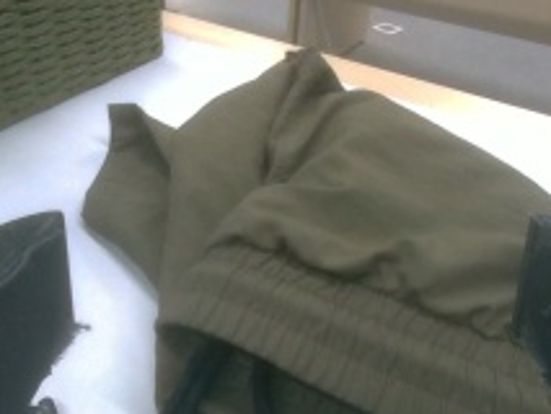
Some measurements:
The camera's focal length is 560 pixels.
In this image, the depth of the waistband at pixel <378, 345> is roughly 204 millimetres.
In the real scene, the point at <497, 14> and the waistband at pixel <378, 345> are separated by 1553 millimetres, point to point.
Seen from the camera, the point at <153, 410> lies at a depth of 236 millimetres.
The distance between the lens and the point at <497, 14> is 1538 millimetres.
